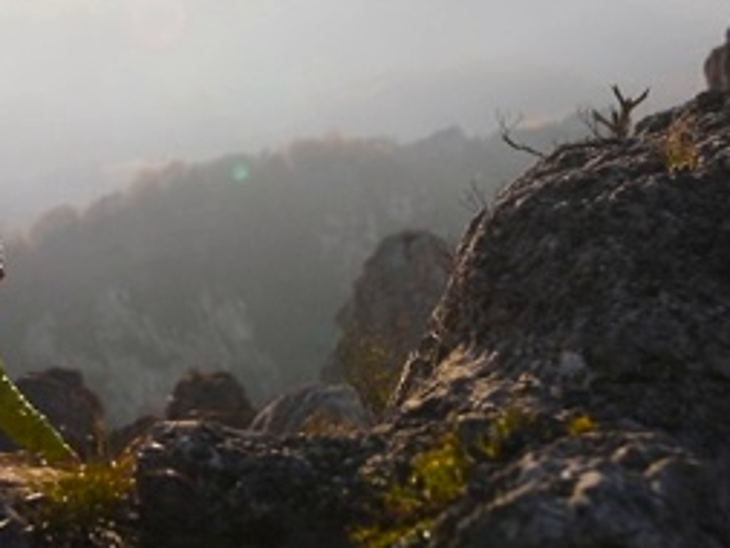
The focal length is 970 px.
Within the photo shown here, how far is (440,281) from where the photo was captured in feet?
92.6

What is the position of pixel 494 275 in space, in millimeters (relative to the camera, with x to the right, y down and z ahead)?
(726, 12, 5566)

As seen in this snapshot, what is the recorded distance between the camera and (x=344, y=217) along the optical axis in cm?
8005

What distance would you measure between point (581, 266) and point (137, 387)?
62730 millimetres

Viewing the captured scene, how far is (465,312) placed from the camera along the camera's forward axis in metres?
5.63

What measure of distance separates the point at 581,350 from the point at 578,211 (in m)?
1.16

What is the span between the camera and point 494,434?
13.4 ft

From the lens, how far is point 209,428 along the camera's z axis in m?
4.61

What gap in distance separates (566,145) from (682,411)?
2.81m

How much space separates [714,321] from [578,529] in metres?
1.85

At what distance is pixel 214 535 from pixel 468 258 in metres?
2.44

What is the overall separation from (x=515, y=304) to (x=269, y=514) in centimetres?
184

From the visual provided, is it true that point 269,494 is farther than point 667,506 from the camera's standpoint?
Yes

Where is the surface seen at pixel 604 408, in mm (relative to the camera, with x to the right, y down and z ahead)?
(1050, 595, 4368)

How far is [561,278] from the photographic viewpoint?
5.23m

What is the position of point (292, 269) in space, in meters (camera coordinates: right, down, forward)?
(-5.62, -0.29, 74.62)

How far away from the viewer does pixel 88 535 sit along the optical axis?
415 cm

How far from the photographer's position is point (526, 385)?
15.0 feet

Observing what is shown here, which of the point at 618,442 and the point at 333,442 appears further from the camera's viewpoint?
the point at 333,442

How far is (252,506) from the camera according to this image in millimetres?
4273

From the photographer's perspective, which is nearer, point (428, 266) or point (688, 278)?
point (688, 278)

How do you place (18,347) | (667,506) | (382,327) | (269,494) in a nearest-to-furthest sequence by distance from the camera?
1. (667,506)
2. (269,494)
3. (382,327)
4. (18,347)

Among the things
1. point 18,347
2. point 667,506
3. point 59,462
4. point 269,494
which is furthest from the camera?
point 18,347
